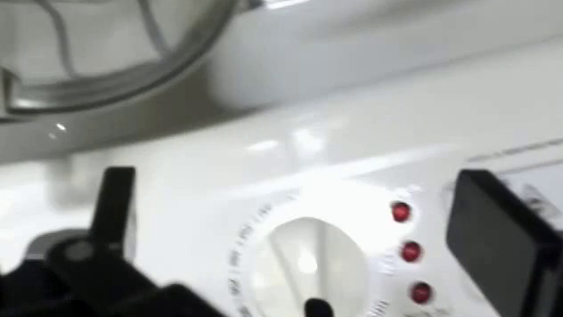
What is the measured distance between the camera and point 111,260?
0.112 m

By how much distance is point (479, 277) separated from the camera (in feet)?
0.527

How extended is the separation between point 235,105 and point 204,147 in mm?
88

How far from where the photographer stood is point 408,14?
1.340 ft

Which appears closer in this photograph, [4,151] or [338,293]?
[338,293]

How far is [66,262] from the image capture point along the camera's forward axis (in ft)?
0.365

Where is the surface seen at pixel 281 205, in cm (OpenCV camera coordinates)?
(0.0, 2.2, 30.9)

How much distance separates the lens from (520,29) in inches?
15.68

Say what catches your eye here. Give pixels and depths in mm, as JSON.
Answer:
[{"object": "knob", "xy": [310, 272], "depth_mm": 300}]

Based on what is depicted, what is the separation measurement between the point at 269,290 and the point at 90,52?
0.133 m

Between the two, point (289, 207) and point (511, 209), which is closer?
point (511, 209)

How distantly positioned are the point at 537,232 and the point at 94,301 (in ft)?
0.299

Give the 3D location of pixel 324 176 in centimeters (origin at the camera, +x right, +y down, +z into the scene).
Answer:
(1.9, 0.9, 31.3)

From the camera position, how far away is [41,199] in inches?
12.10

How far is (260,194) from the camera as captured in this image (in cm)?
31.0

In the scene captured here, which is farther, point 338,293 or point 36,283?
point 338,293

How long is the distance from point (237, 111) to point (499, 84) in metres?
0.144

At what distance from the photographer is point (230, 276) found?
0.299 metres
